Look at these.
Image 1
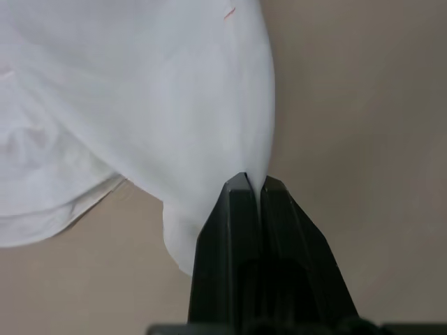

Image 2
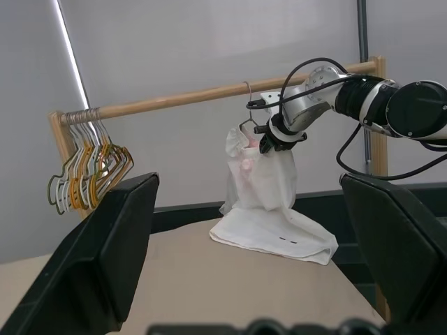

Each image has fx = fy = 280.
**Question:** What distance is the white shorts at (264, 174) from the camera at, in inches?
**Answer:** Depth: 23.5 in.

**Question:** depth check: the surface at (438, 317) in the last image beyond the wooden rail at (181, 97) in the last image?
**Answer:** No.

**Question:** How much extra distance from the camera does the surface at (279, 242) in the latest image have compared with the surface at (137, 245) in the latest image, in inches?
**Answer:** Roughly 17.8 in.

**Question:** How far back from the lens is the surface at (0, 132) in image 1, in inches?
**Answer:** Depth: 7.5 in.

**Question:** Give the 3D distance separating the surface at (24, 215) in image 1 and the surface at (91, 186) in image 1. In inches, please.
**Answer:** Best guess: 2.5 in.

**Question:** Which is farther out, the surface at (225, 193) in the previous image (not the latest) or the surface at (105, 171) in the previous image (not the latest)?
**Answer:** The surface at (105, 171) in the previous image (not the latest) is more distant.

